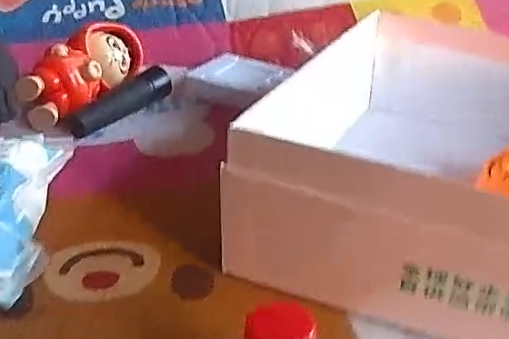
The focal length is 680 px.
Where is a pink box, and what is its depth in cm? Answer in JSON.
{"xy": [467, 254], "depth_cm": 24.1}
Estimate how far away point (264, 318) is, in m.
0.207
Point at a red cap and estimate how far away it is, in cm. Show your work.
Pixel: (280, 329)
Endpoints: (244, 331), (316, 331)
Size in the image = 316 - 244 = 72 px
True size ≈ 2.2 cm
Depth = focal length × true size / size in the image = 680 × 2.2 / 72 = 20.8 cm
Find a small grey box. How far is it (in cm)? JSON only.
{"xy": [231, 76], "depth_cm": 43.7}
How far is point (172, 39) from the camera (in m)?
0.491
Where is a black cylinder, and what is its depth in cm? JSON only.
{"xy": [122, 99], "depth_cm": 40.8}
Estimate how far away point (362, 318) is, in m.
0.276
